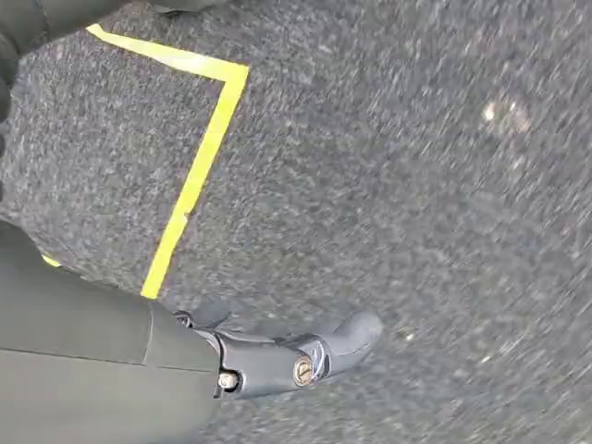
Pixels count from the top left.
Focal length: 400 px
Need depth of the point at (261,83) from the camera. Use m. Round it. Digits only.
0.72

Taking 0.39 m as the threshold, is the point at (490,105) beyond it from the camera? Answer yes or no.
yes

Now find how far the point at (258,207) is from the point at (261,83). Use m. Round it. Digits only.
0.23

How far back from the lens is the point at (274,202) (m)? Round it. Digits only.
0.78

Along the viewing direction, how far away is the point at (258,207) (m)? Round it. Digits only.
0.79

